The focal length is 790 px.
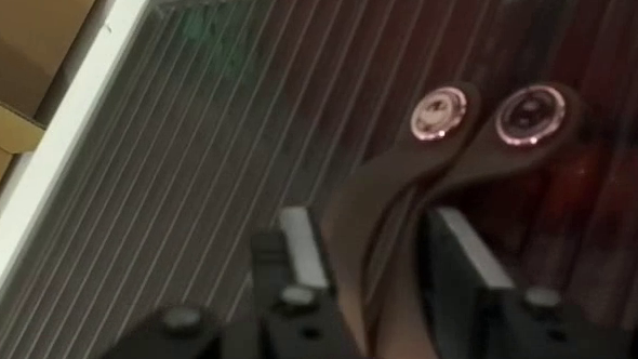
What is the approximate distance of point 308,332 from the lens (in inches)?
4.73

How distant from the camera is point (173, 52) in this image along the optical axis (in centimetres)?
28.8

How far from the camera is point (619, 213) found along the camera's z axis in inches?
6.22

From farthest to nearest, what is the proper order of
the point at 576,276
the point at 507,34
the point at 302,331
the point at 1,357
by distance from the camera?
the point at 1,357 → the point at 507,34 → the point at 576,276 → the point at 302,331

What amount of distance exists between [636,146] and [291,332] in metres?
0.082

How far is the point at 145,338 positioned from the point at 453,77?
0.111 metres

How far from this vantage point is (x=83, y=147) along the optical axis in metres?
0.300

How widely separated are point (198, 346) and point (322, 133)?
11.1 cm

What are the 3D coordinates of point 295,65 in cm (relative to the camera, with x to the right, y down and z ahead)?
(-0.7, -3.4, 23.7)

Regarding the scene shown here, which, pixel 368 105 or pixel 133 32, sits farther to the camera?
pixel 133 32

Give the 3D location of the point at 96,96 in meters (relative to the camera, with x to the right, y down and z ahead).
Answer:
(-0.090, -0.034, 0.313)

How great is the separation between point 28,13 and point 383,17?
892 millimetres

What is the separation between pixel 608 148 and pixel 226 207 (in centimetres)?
10.5

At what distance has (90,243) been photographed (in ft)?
0.866

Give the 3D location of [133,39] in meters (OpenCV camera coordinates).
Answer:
(-0.075, -0.057, 0.313)

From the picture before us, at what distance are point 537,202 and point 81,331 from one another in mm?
148

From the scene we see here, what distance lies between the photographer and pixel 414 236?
0.173 meters

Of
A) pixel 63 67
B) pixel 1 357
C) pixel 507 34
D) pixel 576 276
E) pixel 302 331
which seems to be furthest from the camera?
pixel 63 67

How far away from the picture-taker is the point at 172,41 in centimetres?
29.2

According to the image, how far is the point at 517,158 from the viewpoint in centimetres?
16.7

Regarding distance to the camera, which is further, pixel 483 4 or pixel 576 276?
pixel 483 4

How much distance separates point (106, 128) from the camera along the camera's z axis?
29.6 cm

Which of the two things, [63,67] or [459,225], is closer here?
[459,225]
